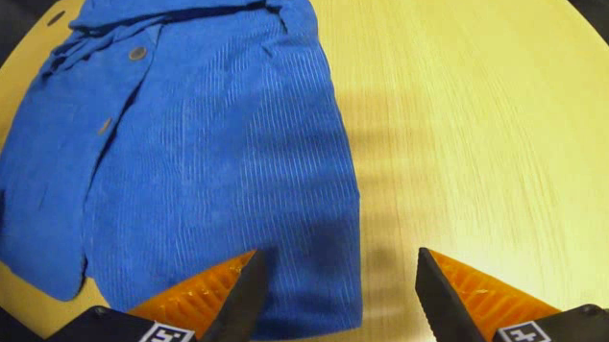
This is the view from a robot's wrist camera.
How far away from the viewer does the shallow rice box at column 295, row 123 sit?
No shallow rice box in view, so I can't say.
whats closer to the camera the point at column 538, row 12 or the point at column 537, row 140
the point at column 537, row 140
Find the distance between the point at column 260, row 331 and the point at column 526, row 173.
~22.0cm
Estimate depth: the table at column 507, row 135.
~19.9cm
